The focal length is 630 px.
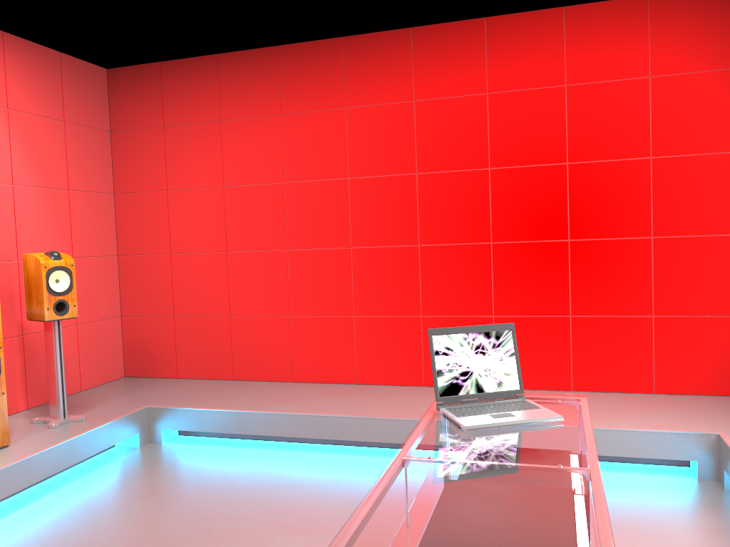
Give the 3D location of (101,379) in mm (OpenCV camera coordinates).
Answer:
(-2056, 832, 4934)

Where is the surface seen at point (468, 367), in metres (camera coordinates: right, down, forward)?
(0.37, 0.34, 2.28)

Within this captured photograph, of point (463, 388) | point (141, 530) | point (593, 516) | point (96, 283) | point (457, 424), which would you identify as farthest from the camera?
point (96, 283)

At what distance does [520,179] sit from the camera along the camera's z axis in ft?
13.8

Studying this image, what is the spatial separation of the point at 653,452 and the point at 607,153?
1.85 meters

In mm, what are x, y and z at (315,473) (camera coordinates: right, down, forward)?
(-278, 1127, 3551)

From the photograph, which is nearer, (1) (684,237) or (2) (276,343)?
(1) (684,237)

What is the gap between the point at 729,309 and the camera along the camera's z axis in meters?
3.88

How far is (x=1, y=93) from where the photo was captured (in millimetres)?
4092

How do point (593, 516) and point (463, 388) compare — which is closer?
point (593, 516)

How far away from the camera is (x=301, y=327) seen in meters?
4.72

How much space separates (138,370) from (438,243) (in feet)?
8.77

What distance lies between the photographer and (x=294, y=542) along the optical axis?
2751 millimetres

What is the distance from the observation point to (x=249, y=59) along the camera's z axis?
15.4 ft

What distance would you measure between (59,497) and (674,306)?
3.75 m

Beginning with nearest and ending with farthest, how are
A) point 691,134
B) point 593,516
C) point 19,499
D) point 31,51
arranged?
1. point 593,516
2. point 19,499
3. point 691,134
4. point 31,51

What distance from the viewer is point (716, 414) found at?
3.56m

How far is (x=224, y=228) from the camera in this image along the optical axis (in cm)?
485

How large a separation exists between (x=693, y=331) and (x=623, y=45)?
72.6 inches

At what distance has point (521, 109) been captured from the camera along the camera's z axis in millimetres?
4166

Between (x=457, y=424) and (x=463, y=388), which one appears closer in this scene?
(x=457, y=424)

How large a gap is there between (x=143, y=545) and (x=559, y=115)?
3416 mm

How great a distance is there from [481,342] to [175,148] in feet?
11.4
